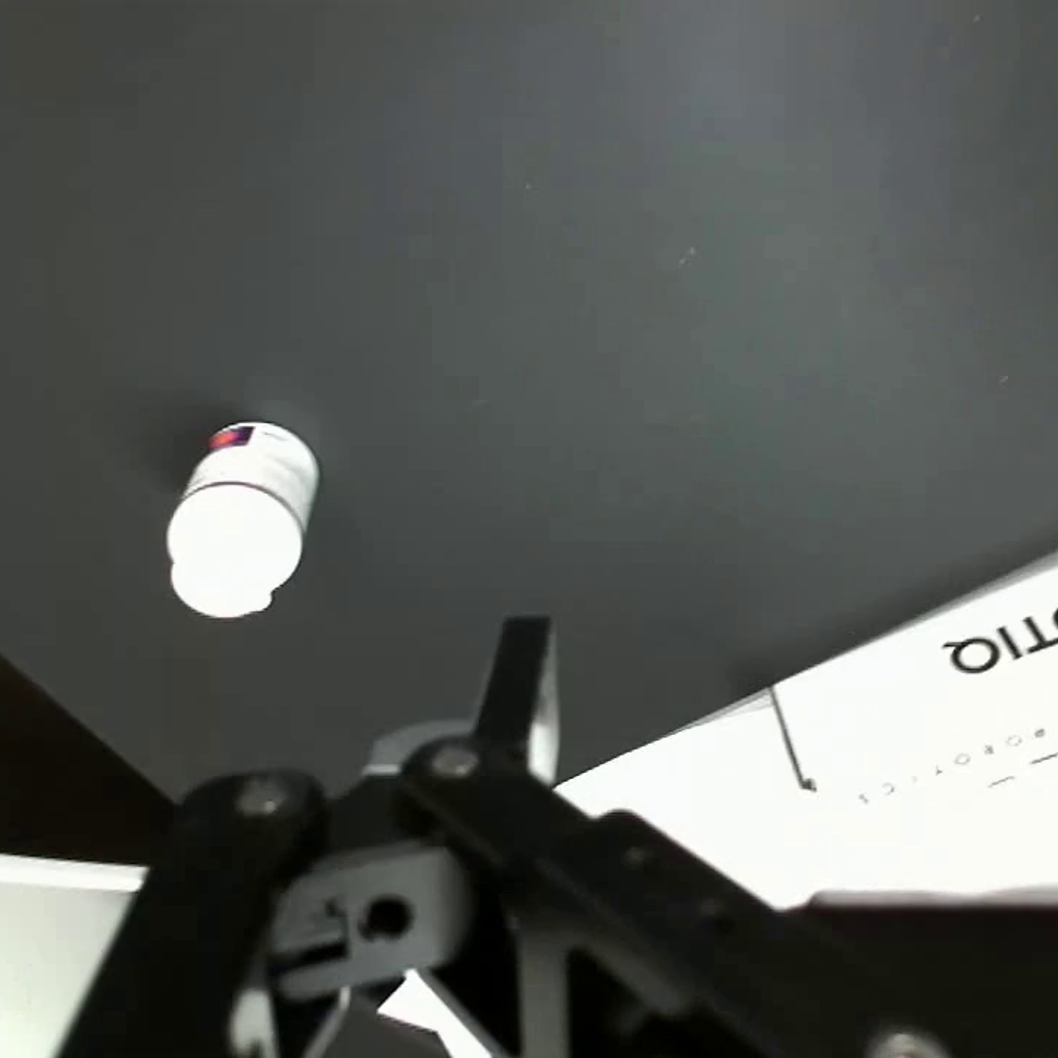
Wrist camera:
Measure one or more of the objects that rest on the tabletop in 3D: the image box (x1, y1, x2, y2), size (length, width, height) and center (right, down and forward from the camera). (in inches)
- white bottle: [168, 422, 319, 619]; [2.2, 1.9, 3.9]; [-5.1, -0.5, 20.5] in

